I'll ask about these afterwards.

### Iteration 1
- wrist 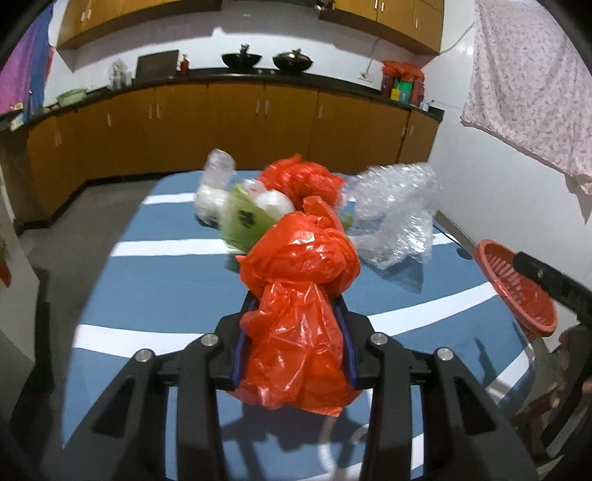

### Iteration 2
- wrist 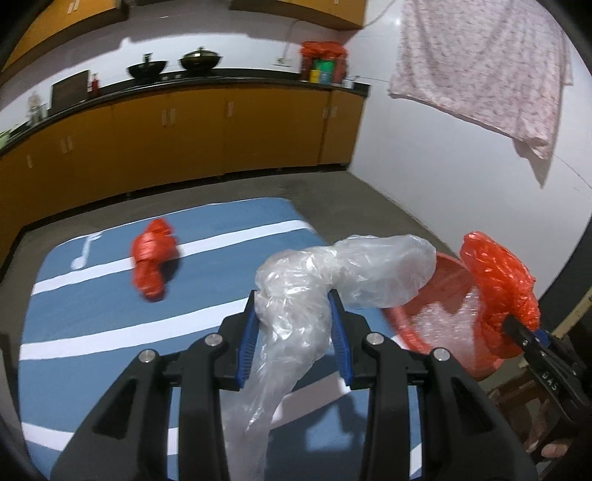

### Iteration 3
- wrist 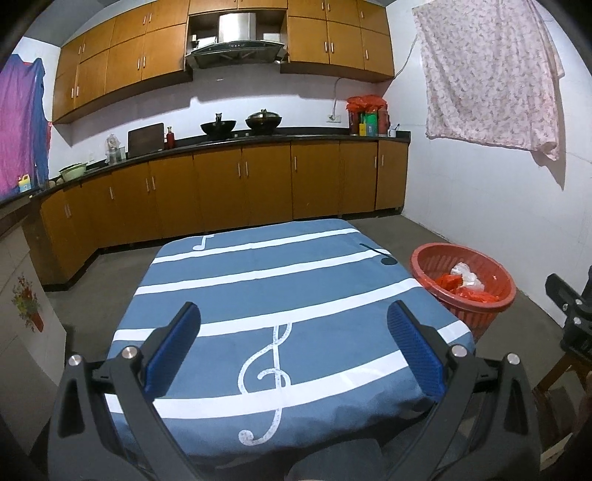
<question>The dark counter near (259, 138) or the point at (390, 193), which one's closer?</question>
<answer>The dark counter near (259, 138)</answer>
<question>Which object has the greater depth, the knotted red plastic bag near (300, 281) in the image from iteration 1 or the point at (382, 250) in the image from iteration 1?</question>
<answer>The point at (382, 250) in the image from iteration 1</answer>
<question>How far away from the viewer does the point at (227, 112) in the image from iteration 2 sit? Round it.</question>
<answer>128 cm</answer>
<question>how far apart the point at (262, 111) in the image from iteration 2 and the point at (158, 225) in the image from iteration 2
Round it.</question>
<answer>140 cm</answer>
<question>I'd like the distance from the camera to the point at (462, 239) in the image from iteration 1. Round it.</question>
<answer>140 cm</answer>
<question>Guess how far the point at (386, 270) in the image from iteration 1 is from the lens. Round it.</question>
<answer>27 cm</answer>
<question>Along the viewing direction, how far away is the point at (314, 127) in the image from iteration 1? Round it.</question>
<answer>149 cm</answer>
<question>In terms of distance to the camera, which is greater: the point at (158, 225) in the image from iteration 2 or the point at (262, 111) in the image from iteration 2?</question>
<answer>The point at (262, 111) in the image from iteration 2</answer>
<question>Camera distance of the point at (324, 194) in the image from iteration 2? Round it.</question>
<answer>164 cm</answer>
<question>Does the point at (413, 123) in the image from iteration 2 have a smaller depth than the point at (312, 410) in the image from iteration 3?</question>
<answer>No</answer>
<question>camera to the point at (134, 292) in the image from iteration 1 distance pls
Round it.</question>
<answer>19 cm</answer>
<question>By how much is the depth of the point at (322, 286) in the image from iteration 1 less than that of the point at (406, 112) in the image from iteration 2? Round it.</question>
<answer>124 cm</answer>
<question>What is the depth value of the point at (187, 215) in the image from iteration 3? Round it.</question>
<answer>170 cm</answer>
